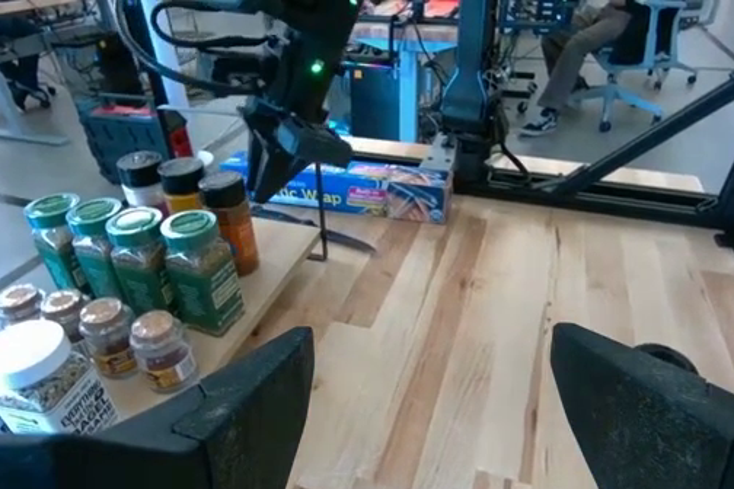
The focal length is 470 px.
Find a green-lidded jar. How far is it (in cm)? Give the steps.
Location: (198, 259)
Edges: (185, 211), (219, 336)
Span in pixels = √((219 − 185)² + (336 − 211)²) = 130 px
Physical span ≈ 11.5 cm
Depth = focal length × physical span ÷ span in pixels = 470 × 11.5 ÷ 130 = 41.6 cm
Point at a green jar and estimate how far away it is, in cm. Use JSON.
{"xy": [47, 211], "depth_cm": 40.6}
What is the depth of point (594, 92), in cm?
371.4
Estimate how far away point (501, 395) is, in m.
0.432
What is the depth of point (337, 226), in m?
0.679
